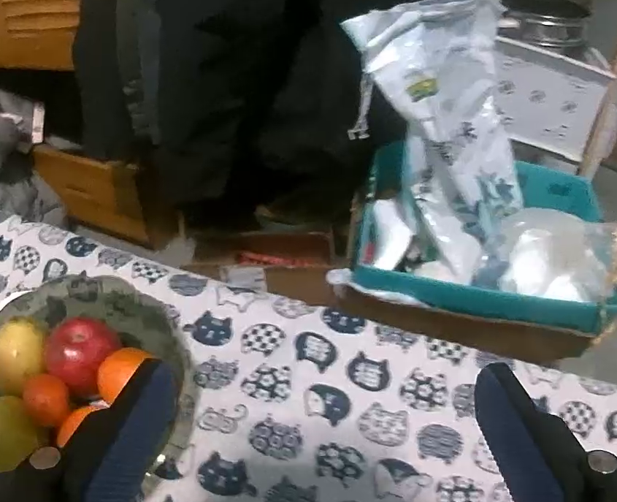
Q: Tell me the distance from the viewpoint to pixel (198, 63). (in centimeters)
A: Somewhere near 48.5cm.
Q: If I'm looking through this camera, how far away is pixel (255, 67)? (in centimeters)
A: About 53.7cm from the camera.
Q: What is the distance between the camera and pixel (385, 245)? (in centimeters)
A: Estimated at 57.1cm.
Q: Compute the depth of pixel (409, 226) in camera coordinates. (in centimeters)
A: 58.5cm or so.
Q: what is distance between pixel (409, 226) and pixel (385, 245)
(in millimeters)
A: Around 45mm.
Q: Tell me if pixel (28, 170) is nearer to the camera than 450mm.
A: No
